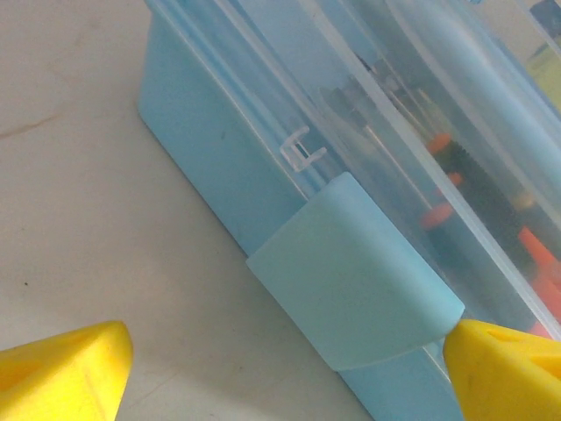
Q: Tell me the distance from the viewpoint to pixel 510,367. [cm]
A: 6.7
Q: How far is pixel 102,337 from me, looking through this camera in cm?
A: 8.2
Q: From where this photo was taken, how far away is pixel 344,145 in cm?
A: 10.9
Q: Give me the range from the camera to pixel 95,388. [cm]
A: 7.9
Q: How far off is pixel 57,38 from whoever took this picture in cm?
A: 16.9
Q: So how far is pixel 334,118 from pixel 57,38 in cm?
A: 15.2
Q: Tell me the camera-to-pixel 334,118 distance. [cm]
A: 10.9
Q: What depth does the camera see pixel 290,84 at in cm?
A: 11.0
